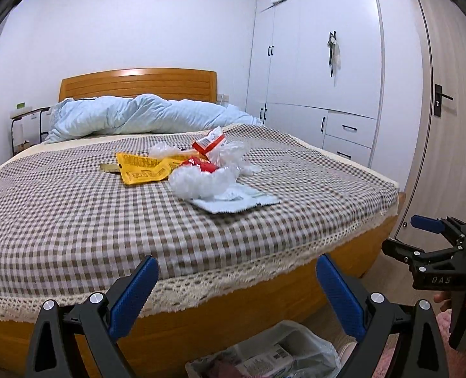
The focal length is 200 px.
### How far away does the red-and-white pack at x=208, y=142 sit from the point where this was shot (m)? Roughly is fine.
0.43 m

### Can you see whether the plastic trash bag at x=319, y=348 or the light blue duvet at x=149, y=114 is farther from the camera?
The light blue duvet

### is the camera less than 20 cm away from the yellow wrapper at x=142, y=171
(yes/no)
No

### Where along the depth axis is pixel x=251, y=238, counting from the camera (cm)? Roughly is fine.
22 cm

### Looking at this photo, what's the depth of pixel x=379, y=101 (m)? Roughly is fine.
0.92 m

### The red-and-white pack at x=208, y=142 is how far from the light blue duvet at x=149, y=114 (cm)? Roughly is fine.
71 cm

